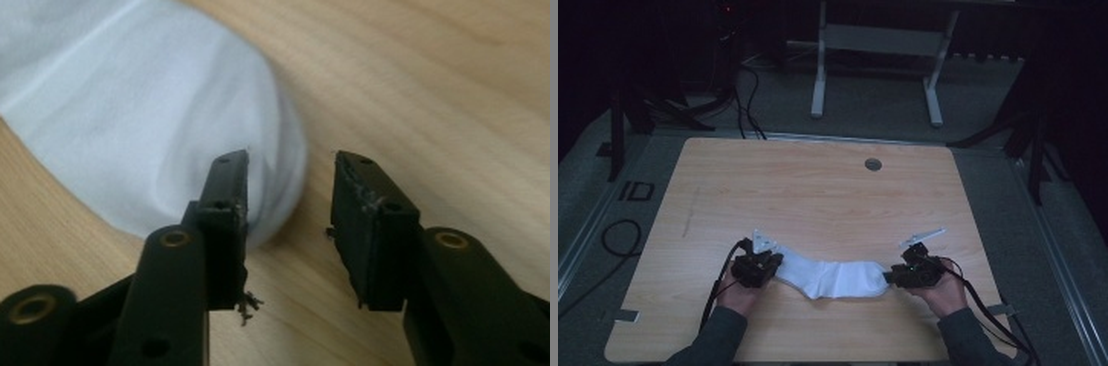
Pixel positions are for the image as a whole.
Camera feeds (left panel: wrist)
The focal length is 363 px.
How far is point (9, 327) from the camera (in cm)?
5.3
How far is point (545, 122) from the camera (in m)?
0.12
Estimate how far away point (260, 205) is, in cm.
10.0
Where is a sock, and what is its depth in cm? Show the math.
Location: (120, 107)
Endpoints: (50, 169), (175, 2)
Span in the image = sqrt((175 - 50)^2 + (169 - 2)^2) = 209 px
Real span ≈ 8.7 cm
Depth = focal length * real span / span in the image = 363 * 8.7 / 209 = 15.1 cm
